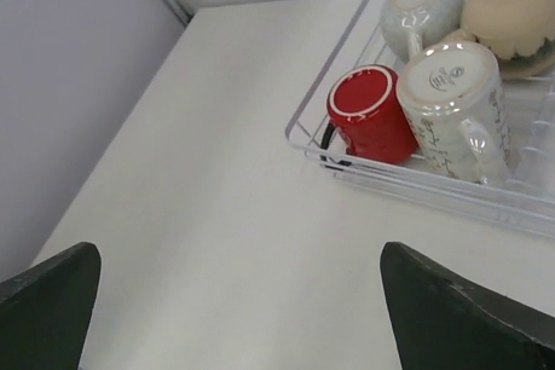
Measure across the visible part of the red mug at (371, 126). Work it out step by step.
Actual size ≈ 10.6 cm
Edges: (355, 70), (382, 161)
Apparent size = sqrt((382 - 355)^2 + (161 - 70)^2) = 95 px
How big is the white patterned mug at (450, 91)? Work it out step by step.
Actual size ≈ 13.3 cm
Edges: (443, 44), (463, 179)
Apparent size = sqrt((463 - 443)^2 + (179 - 44)^2) = 136 px
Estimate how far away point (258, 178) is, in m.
0.669
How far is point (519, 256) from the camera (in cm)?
43.9
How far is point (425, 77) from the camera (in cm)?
42.9
